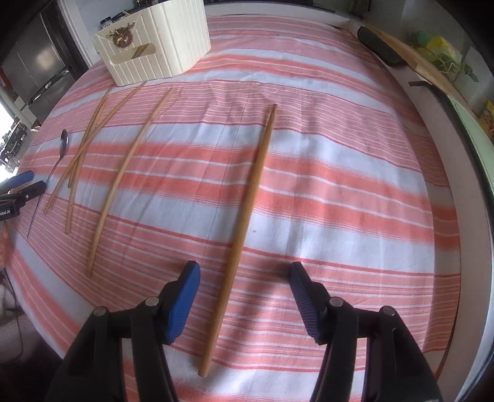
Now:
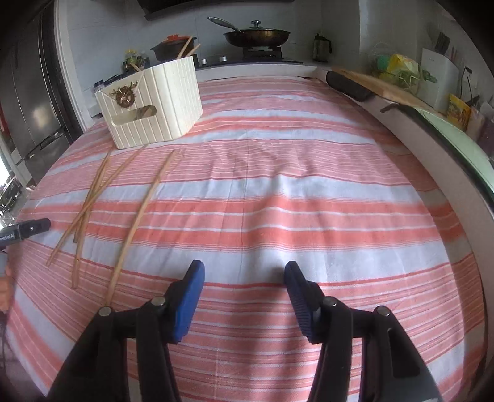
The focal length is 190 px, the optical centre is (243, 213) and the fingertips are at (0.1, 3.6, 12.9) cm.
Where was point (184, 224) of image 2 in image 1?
[167, 171]
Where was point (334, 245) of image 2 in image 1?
[315, 218]
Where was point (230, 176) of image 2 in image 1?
[223, 121]
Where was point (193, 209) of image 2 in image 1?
[178, 155]
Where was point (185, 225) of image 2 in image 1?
[169, 171]
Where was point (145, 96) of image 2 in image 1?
[143, 35]
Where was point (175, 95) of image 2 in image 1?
[176, 33]
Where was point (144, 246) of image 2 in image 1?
[129, 192]
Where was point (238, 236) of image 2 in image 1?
[217, 188]
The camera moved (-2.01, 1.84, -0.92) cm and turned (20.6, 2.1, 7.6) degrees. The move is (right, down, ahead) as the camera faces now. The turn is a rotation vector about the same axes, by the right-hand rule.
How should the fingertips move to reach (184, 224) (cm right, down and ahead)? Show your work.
Same point in image 1: (167, 171)
Lens distortion: too large to triangulate
Depth by eye ≈ 16.2 cm
Right of the camera ≈ -5.3 cm
Down from the camera ≈ 1.0 cm
Offset = (right, down, depth) - fingertips = (-5.3, 1.0, 16.2) - (0.1, 3.6, 12.9) = (-5.4, -2.6, 3.3) cm
Between the fingers? no
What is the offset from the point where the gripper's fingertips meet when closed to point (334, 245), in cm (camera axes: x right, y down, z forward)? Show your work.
Same point in image 1: (315, 218)
Lens distortion: too large to triangulate
Depth by eye ≈ 13.6 cm
Right of the camera ≈ 7.2 cm
Down from the camera ≈ 2.5 cm
Offset = (right, down, depth) - fingertips = (7.2, 2.5, 13.6) - (0.1, 3.6, 12.9) = (7.1, -1.1, 0.7) cm
Between the fingers? no
